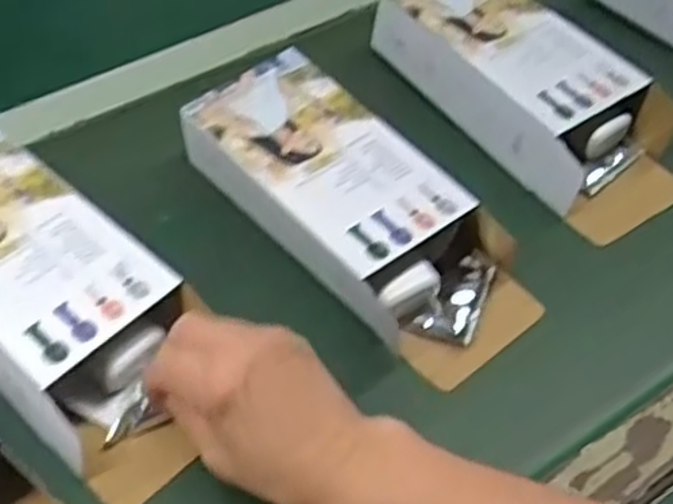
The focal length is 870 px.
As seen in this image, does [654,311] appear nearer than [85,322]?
No

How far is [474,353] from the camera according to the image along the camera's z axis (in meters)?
0.529

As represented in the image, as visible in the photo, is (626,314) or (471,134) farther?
(471,134)

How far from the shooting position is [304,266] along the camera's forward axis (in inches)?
22.17

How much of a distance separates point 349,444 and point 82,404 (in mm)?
174

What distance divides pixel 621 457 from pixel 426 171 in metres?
0.207

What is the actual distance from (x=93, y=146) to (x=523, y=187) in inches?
12.78

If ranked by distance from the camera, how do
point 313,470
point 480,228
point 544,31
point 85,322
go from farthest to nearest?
point 544,31 → point 480,228 → point 85,322 → point 313,470

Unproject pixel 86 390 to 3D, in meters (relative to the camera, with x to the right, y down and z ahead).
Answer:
(-0.146, 0.081, 0.504)

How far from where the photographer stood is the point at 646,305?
57.8cm

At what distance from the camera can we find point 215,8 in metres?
1.037

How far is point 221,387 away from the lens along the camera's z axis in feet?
1.347

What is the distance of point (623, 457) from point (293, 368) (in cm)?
20.5

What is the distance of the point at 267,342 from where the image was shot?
0.432 meters

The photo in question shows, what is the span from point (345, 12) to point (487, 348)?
1.070 feet

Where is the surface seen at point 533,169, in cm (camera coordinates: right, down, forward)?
(13.8, -5.8, 61.2)

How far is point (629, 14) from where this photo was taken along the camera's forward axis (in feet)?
2.410

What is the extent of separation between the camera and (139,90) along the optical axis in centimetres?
67.9

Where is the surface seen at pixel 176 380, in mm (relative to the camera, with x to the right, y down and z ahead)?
(-81, 65, 434)

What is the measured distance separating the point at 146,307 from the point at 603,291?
1.007ft

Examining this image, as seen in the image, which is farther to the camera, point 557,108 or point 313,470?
point 557,108

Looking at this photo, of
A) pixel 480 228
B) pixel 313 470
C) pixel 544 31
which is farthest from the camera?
pixel 544 31

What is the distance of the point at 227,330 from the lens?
0.437m
